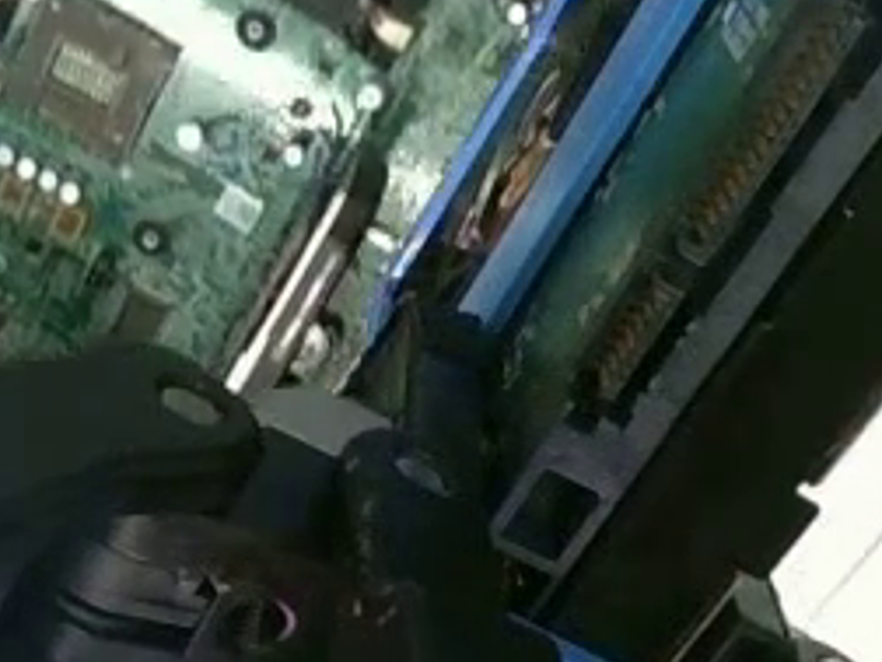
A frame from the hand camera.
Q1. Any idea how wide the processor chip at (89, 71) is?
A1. around 4.1 cm

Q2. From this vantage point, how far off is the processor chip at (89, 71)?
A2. around 41.3 cm

